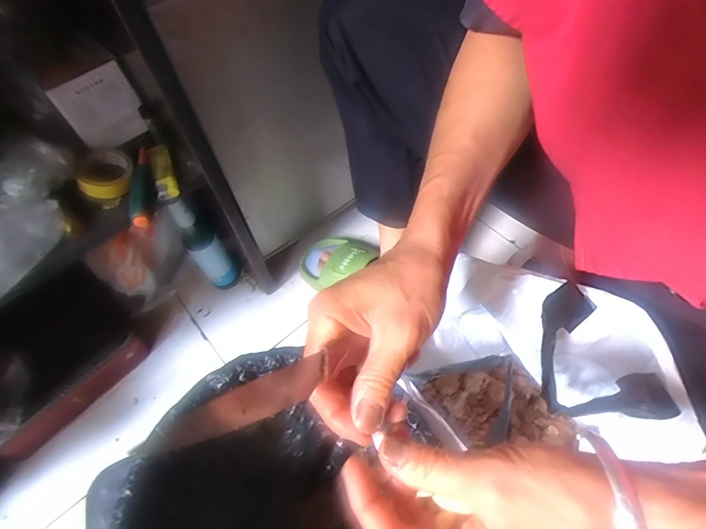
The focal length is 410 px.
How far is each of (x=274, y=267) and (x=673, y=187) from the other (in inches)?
23.76

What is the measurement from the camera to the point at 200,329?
674 millimetres

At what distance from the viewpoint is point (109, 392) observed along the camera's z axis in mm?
618

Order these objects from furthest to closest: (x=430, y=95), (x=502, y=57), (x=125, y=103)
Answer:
(x=125, y=103) > (x=430, y=95) > (x=502, y=57)

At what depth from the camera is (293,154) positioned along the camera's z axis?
62.2 centimetres

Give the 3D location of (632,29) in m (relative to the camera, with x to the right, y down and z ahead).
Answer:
(0.129, -0.109, 0.189)

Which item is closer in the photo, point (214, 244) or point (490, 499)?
point (490, 499)

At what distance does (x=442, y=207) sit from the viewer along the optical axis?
0.864 ft

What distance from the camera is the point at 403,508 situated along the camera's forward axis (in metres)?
0.222

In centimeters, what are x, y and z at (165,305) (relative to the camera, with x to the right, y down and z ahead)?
(-32.1, 7.0, 70.1)

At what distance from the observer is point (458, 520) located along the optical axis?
210 millimetres

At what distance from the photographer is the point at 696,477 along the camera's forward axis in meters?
0.181

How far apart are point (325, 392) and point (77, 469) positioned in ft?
1.783

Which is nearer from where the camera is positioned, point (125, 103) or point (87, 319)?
point (125, 103)

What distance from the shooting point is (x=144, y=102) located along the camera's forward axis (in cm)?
45.8

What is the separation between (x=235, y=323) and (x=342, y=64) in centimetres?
44.4

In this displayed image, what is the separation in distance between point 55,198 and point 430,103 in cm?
38.2

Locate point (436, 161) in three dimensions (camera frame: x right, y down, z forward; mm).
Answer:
(59, -73, 290)

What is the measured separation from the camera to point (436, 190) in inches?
10.67

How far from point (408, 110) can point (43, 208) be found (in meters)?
0.371

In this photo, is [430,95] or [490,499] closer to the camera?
[490,499]

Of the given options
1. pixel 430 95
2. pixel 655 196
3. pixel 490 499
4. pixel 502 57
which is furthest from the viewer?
pixel 430 95

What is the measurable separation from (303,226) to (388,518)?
0.564 metres
